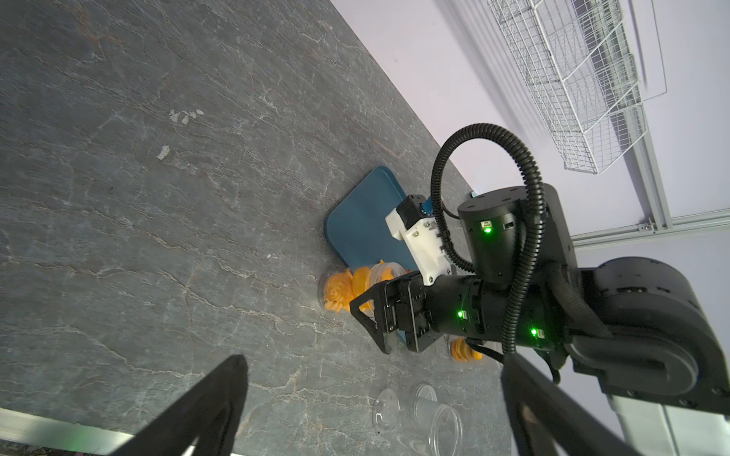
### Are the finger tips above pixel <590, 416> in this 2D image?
yep

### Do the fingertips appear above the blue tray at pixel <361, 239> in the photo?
nope

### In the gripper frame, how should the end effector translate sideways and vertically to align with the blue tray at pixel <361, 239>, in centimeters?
left 1.1 cm, down 13.8 cm

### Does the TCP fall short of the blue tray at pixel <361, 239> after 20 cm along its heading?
yep

